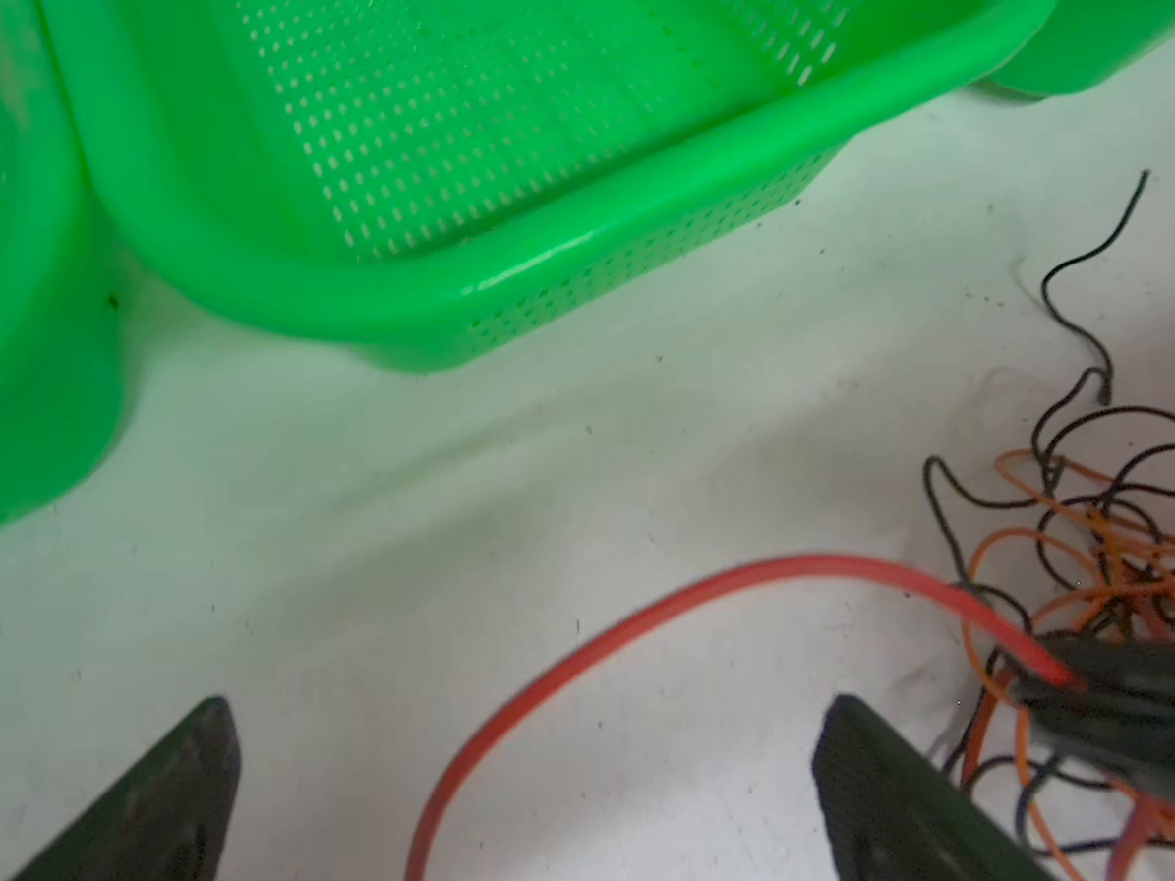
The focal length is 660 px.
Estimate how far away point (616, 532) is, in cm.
20.7
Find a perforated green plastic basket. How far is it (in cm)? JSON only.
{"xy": [466, 41], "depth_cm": 29.1}
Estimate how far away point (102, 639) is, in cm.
19.1
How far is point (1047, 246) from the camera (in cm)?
25.6
